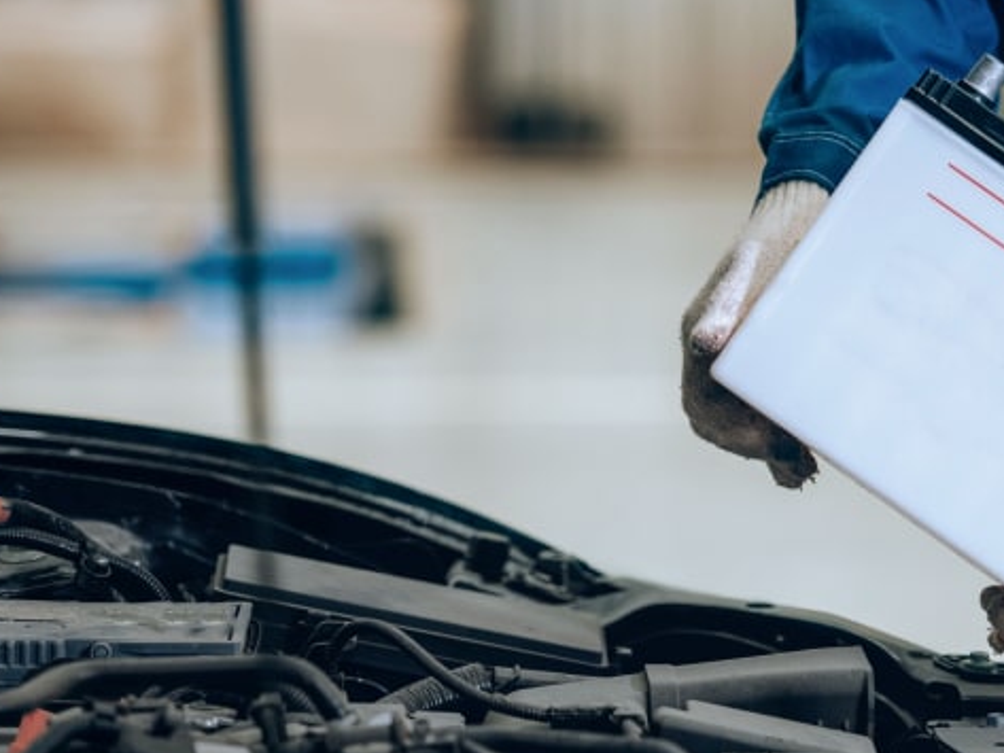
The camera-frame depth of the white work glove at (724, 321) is 1875 millimeters.
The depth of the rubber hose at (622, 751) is 1692 millimeters.
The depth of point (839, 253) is 1789 millimeters.
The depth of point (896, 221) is 1788 millimeters.
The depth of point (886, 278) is 1784 millimeters.
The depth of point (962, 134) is 1776 millimeters.
